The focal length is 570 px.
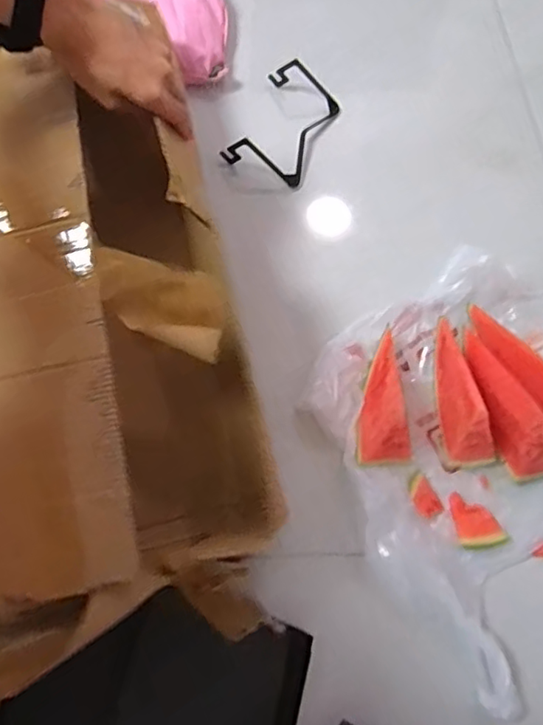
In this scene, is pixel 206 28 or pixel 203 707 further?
pixel 206 28

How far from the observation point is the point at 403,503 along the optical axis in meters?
0.56

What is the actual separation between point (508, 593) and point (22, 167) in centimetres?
58.3

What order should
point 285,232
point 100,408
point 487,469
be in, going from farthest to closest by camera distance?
point 285,232, point 487,469, point 100,408

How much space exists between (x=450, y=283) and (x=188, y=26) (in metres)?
0.46

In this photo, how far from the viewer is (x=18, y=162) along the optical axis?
0.46 metres

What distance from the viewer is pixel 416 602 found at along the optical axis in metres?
0.55

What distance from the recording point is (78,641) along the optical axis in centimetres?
42.1

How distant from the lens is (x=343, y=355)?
0.60m

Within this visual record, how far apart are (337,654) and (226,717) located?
0.354ft

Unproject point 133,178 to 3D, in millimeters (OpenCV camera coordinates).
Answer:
(-151, -204, 588)

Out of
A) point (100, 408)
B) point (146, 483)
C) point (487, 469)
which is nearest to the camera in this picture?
point (100, 408)

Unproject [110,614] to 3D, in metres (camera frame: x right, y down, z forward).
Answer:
(-0.116, 0.170, 0.427)

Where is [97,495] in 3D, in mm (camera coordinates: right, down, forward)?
(-126, 89, 421)

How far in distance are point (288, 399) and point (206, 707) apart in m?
0.28

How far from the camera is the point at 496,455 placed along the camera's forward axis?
0.58 metres

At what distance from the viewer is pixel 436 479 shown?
589 millimetres

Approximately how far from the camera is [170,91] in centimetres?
46.4

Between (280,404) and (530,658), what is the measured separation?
30.3 centimetres

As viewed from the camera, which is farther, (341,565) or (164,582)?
(341,565)

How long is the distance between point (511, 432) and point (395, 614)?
0.19 m

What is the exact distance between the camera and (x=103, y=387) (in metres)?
0.43

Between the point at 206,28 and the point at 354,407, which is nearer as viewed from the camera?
the point at 354,407
